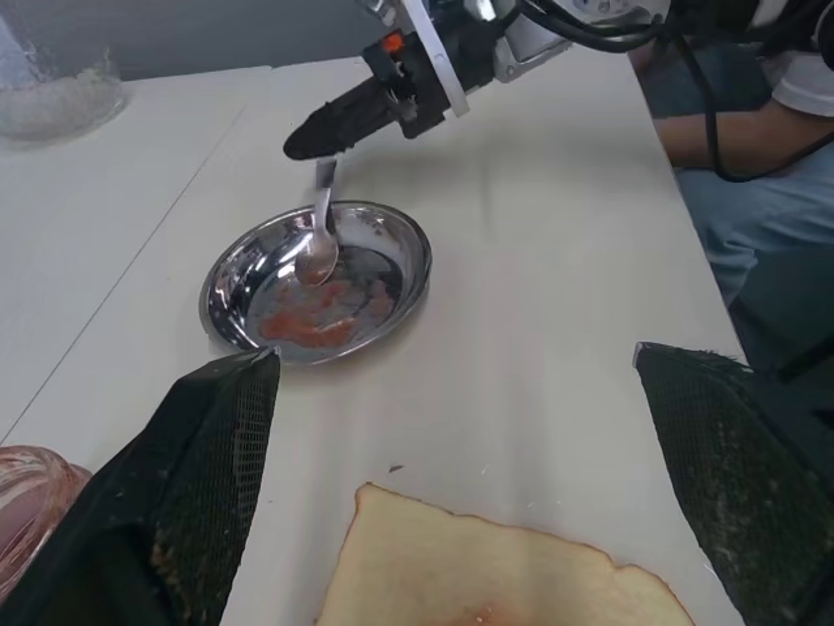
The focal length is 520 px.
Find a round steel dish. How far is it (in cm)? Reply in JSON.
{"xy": [256, 305], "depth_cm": 32.1}
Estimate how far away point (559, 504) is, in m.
0.21
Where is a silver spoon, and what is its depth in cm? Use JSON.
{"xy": [317, 260], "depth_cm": 34.0}
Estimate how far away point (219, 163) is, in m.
0.48
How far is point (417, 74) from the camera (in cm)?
30.5
